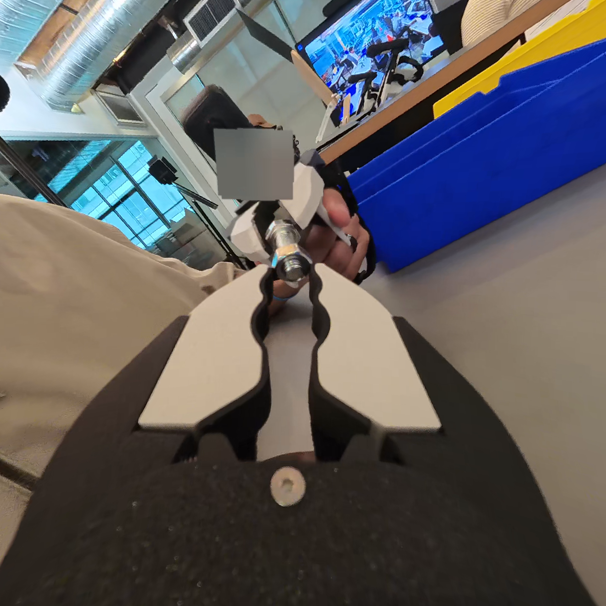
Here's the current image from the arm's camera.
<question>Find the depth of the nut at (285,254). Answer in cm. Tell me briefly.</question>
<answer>The distance from the camera to the nut at (285,254) is 12.7 cm.</answer>
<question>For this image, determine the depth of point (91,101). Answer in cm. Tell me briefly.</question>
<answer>The camera is separated from point (91,101) by 337.8 cm.</answer>
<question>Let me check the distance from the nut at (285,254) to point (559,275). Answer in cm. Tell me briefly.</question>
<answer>The segment joining the nut at (285,254) and point (559,275) has a length of 22.6 cm.</answer>
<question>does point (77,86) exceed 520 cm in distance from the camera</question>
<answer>No.</answer>
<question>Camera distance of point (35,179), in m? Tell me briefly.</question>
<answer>Looking through the camera, point (35,179) is about 1.281 m away.</answer>
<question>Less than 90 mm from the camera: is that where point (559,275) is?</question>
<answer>No.</answer>
